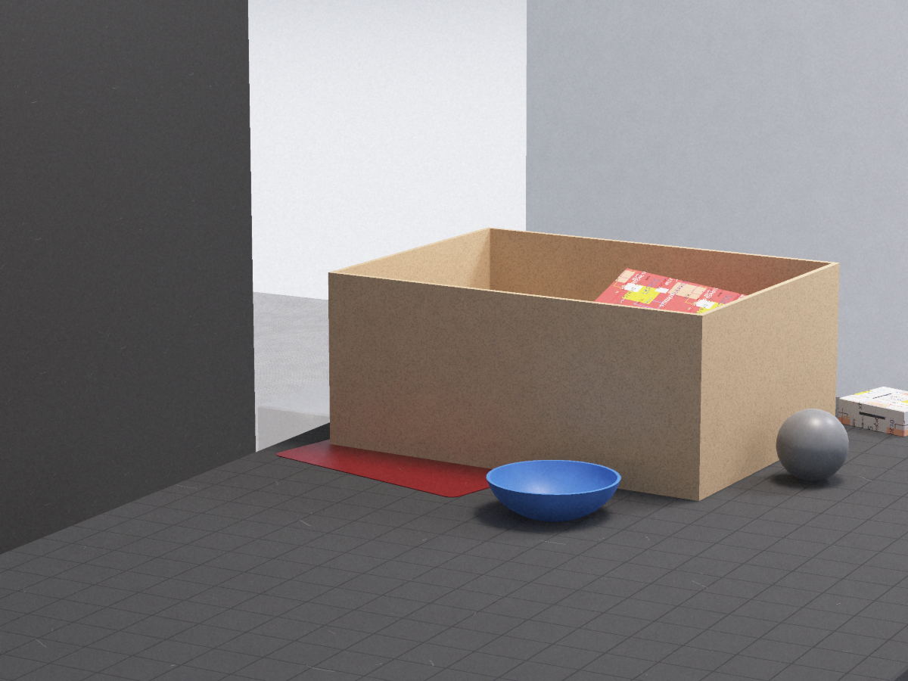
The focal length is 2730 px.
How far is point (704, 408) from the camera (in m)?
2.438
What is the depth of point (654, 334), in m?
2.442
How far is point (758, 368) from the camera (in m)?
2.527
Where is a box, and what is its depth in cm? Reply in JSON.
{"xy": [876, 411], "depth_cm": 269.8}
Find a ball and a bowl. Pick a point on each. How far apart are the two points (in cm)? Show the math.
Ball: at (812, 444), depth ≈ 248.2 cm
Bowl: at (553, 488), depth ≈ 245.0 cm
Difference in the image plane ≈ 24.0 cm
Depth difference = 248.2 - 245.0 = 3.2 cm
Total distance = √(difference in the image plane² + depth difference²) = √(24.0² + 3.2²) = 24.2 cm
